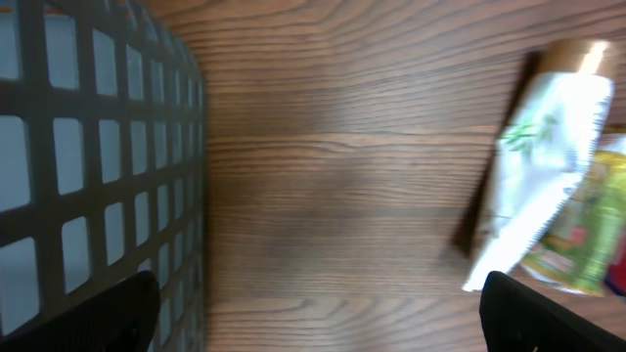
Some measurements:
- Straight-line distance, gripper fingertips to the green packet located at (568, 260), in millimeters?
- 262 millimeters
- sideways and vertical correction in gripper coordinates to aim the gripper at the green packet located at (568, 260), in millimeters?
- right by 205 millimeters, then down by 100 millimeters
